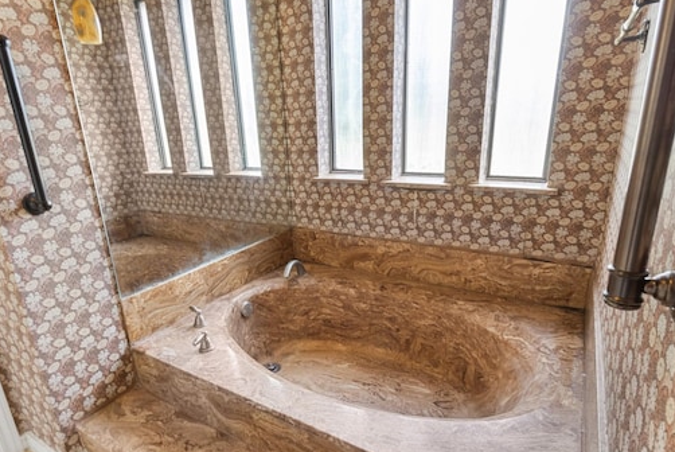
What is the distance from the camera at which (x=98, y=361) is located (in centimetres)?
158

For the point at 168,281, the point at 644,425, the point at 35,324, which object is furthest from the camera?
the point at 168,281

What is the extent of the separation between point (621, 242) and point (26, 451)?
7.88 feet

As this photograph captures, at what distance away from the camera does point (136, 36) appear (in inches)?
71.5

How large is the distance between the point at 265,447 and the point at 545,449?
0.90m

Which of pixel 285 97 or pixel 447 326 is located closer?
pixel 447 326

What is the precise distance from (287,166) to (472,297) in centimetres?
137

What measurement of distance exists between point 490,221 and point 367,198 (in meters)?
0.67

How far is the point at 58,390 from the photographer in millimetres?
1455

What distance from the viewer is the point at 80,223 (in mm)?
1453

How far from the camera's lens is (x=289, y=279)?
2350 mm

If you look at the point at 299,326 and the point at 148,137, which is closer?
the point at 148,137

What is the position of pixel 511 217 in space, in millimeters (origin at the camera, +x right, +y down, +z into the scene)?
(830, -37, 1945)

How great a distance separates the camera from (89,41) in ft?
5.05

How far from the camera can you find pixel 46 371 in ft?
4.63

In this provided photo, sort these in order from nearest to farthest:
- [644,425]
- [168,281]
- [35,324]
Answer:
1. [644,425]
2. [35,324]
3. [168,281]

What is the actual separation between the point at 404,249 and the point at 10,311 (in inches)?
72.0

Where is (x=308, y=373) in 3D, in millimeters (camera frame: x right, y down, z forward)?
(-163, 818, 2131)

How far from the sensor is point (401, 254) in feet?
7.45

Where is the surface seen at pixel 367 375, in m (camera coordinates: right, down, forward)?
(0.16, 0.81, 2.09)

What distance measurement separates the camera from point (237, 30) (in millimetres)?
2332

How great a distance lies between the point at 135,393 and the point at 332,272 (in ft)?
4.11

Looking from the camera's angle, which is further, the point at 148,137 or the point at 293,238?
the point at 293,238
